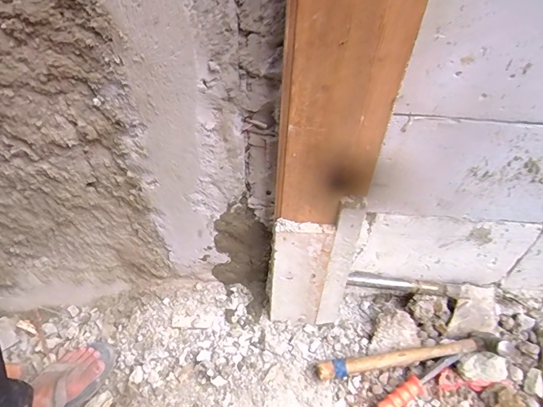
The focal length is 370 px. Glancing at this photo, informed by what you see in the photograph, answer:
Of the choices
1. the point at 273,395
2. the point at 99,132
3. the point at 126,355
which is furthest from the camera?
the point at 126,355

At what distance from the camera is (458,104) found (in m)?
0.485

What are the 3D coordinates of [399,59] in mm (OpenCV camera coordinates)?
(138, -154, 392)

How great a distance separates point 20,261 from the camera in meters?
0.777

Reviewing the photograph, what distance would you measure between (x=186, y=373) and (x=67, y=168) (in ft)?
1.411

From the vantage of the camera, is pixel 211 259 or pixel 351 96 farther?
pixel 211 259

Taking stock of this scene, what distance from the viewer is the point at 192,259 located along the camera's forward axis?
0.753 metres

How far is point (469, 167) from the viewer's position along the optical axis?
0.558 metres

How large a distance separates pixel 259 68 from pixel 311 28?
123 mm

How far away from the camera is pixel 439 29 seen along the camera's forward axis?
425 millimetres

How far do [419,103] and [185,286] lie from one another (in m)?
0.592

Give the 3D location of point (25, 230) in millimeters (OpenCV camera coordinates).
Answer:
(-481, 52, 722)

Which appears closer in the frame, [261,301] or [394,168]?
[394,168]

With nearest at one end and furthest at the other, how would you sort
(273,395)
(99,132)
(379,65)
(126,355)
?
(379,65)
(99,132)
(273,395)
(126,355)

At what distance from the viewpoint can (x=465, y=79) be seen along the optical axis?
0.463 meters

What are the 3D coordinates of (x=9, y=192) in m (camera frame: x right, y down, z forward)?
(-0.471, -0.019, 0.661)

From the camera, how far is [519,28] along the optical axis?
1.223 ft

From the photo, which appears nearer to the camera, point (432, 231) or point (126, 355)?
point (432, 231)

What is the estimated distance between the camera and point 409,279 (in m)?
0.754

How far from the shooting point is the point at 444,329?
71.0 centimetres

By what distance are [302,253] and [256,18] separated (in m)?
0.343

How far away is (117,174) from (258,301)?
37.5 centimetres

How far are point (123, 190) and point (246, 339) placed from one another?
1.206 feet
